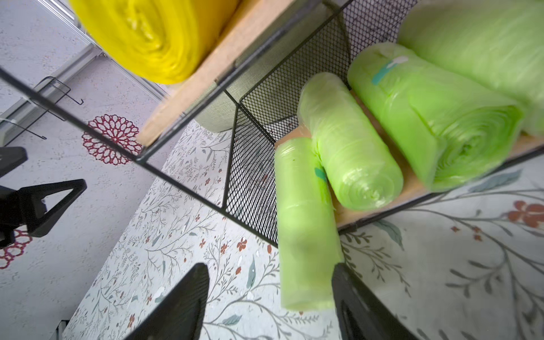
[request] How much up-down offset separates the green roll near (359, 164) from the TCP's approach line in the tool frame? Answer in a sentence.
[reply] Viewed through the wrist-mounted camera, the green roll near (359, 164) is displaced vertically from the gripper's boresight by 3.3 cm up.
[request] sideways offset the green roll near (359, 164) vs gripper
Answer in a sentence.
[reply] Seen from the wrist camera, the green roll near (359, 164) is offset from the fingertips by 5.8 cm right.
[request] how far do I still have to push forward to be even with the green roll near (359, 164)
Answer in a sentence.
[reply] Depth-wise, along the approach, the green roll near (359, 164) lies in front of the fingers by 5.0 cm.
